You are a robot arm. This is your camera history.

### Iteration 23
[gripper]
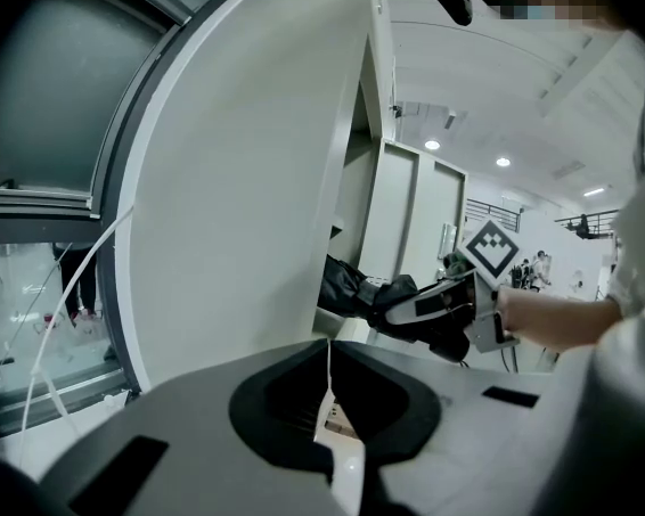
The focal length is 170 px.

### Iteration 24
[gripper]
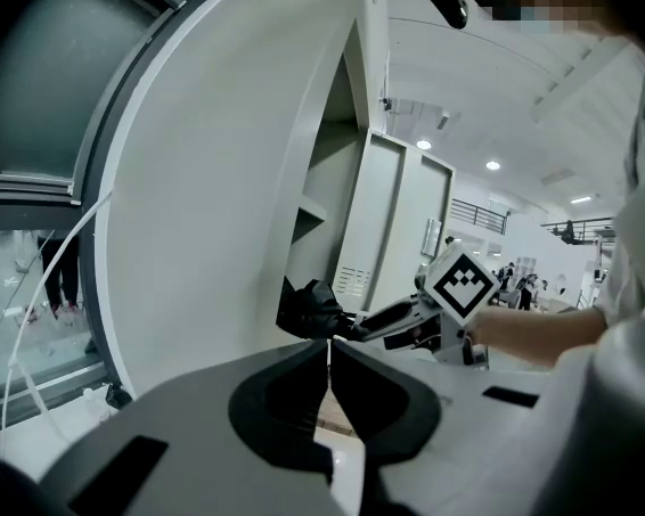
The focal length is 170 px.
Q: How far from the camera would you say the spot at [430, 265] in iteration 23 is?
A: Along the camera's viewing axis, the spot at [430, 265] in iteration 23 is 379 millimeters out.
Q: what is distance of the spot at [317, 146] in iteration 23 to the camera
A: The spot at [317, 146] in iteration 23 is at a depth of 95 millimeters.
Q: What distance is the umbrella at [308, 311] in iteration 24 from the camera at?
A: From the lens, the umbrella at [308, 311] in iteration 24 is about 251 millimeters away.
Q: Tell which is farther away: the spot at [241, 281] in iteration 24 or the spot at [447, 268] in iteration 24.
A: Ranking the spot at [241, 281] in iteration 24 and the spot at [447, 268] in iteration 24 by depth, the farther comes out as the spot at [447, 268] in iteration 24.
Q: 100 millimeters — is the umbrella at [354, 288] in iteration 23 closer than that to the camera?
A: No
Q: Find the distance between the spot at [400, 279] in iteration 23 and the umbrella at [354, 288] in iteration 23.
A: The 3D distance between the spot at [400, 279] in iteration 23 and the umbrella at [354, 288] in iteration 23 comes to 67 millimeters.
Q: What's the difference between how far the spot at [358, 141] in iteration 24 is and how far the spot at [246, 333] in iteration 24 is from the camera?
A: Along the optical axis, the spot at [358, 141] in iteration 24 lies beyond the spot at [246, 333] in iteration 24 by 242 millimeters.
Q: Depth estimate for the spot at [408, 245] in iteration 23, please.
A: Measured from the camera, the spot at [408, 245] in iteration 23 is 364 millimeters away.
